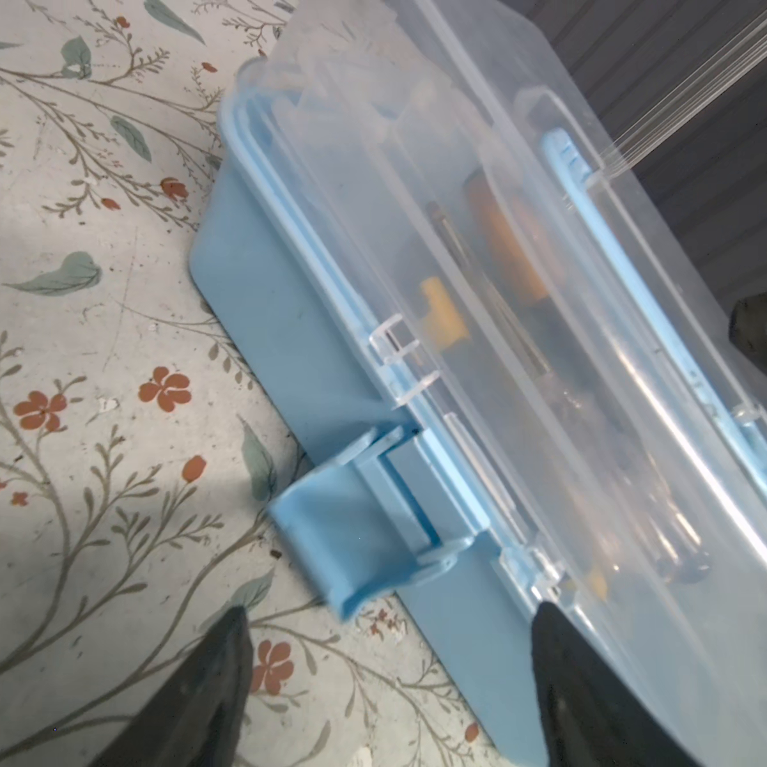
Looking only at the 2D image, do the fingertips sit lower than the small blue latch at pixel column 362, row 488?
Yes
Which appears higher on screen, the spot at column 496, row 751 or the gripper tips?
The gripper tips
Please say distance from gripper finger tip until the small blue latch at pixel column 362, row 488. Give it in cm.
Approximately 4.9 cm
